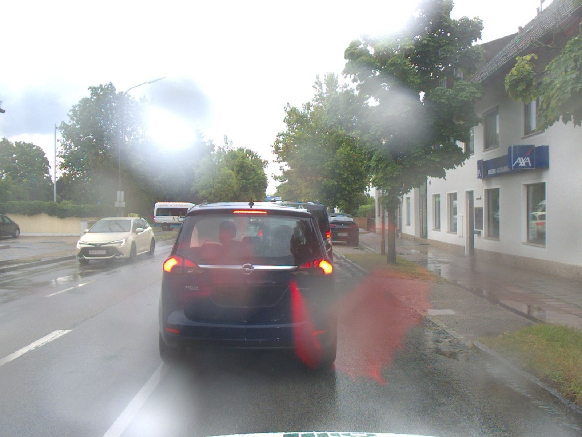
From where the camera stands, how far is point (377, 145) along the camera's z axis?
16.4 m

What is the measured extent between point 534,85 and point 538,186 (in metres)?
11.7

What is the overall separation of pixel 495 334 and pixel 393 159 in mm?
9044

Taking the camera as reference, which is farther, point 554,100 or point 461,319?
point 461,319

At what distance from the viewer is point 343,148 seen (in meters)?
41.5

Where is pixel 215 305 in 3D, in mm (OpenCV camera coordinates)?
(-677, 749, 5316)

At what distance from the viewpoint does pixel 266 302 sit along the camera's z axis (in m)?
5.33

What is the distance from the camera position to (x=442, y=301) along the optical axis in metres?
10.7

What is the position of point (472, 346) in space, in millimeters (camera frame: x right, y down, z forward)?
(2148, 1436, 6930)

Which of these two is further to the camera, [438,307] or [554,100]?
[438,307]

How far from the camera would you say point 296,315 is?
210 inches

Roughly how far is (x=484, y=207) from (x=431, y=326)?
42.6 ft

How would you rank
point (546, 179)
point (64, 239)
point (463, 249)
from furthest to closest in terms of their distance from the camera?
point (64, 239), point (463, 249), point (546, 179)

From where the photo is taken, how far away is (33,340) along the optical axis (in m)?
7.20

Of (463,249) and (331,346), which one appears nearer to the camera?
(331,346)

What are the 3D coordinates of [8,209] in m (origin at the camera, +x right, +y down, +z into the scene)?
(-18.26, -0.57, 38.28)

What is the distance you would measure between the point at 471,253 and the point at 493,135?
4.74 metres

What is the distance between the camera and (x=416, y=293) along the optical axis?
38.5 ft

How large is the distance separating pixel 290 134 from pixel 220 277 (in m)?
43.3

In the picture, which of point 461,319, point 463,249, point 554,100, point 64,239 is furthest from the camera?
point 64,239

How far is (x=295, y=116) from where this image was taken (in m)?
43.7

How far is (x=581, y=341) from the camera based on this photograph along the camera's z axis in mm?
6790

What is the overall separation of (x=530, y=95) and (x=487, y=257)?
14.8m
